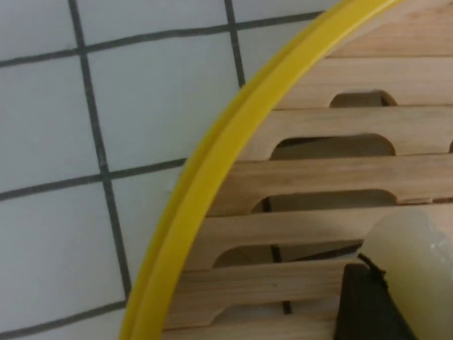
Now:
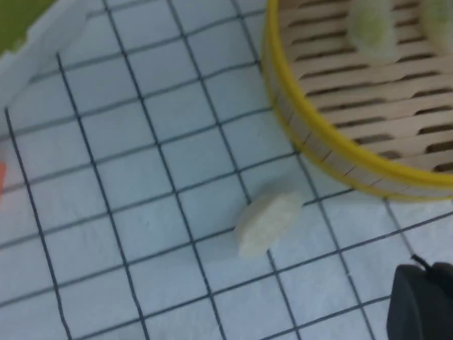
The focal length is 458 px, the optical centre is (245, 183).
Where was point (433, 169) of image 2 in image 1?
out of view
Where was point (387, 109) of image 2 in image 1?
out of view
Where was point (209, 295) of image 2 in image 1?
out of view
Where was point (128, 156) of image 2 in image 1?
out of view
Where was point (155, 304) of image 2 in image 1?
out of view
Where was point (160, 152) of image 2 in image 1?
out of view
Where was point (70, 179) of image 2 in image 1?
out of view
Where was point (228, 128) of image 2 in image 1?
out of view
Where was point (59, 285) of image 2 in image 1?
out of view
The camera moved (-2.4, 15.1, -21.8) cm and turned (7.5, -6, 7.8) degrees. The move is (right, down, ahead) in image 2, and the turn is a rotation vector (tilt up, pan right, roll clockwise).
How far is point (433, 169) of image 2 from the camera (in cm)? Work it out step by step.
Match in image 1: out of view, so can't triangulate
Depth by eye ≈ 33.0 cm
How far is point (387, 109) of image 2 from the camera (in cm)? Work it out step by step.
Match in image 1: out of view, so can't triangulate
Depth by eye ≈ 33.9 cm
